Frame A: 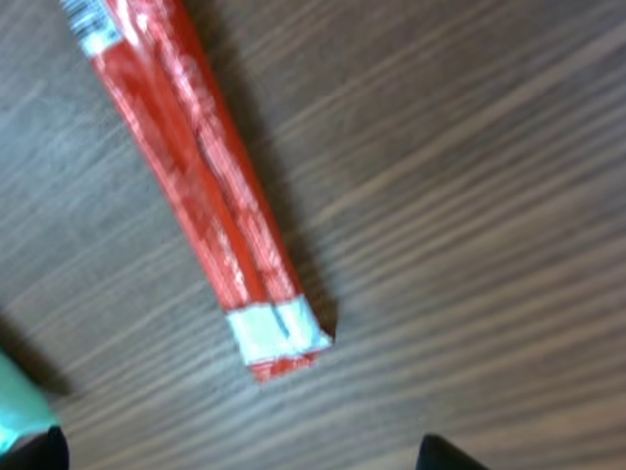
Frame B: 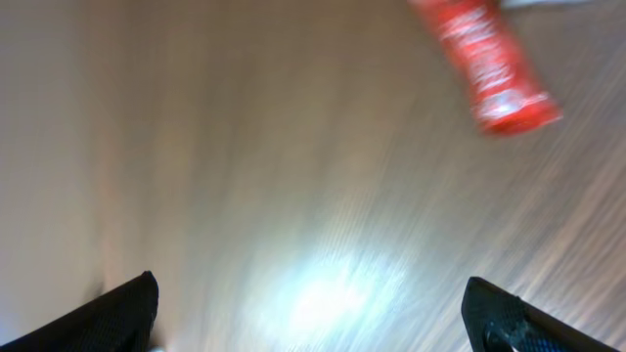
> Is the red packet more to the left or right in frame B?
right
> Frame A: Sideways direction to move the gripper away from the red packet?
right
